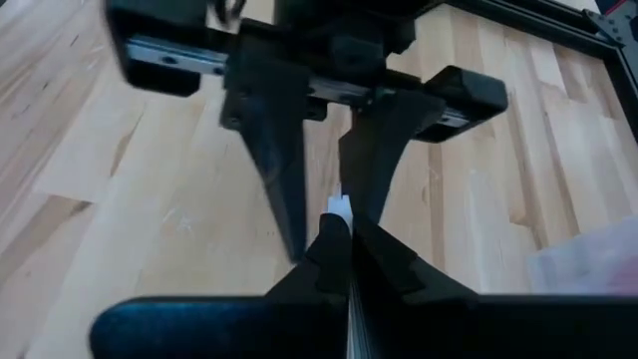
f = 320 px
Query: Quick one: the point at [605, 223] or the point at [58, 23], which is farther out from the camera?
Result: The point at [605, 223]
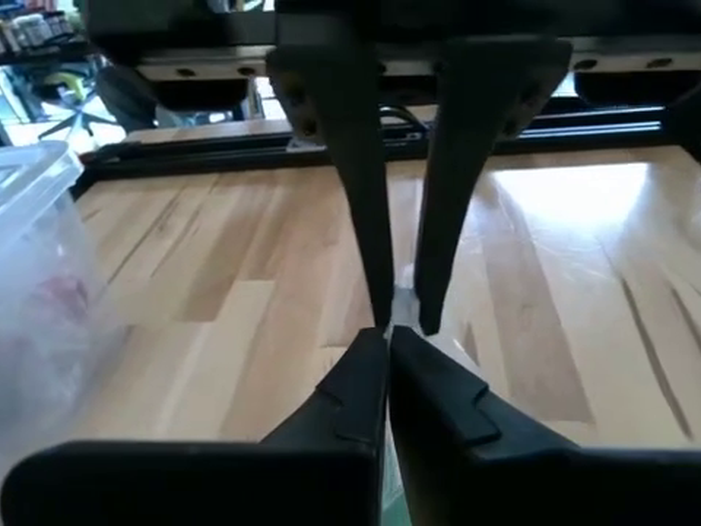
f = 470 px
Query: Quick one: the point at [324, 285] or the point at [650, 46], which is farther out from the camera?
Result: The point at [324, 285]
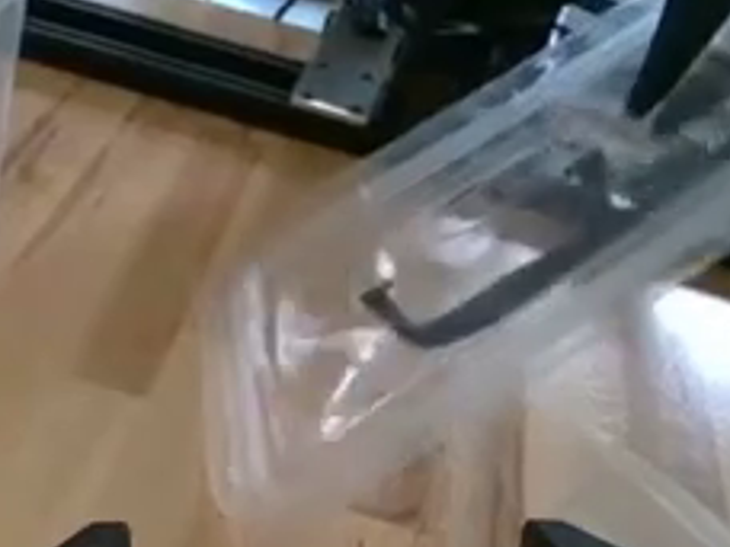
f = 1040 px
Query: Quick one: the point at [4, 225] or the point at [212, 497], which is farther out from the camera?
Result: The point at [4, 225]
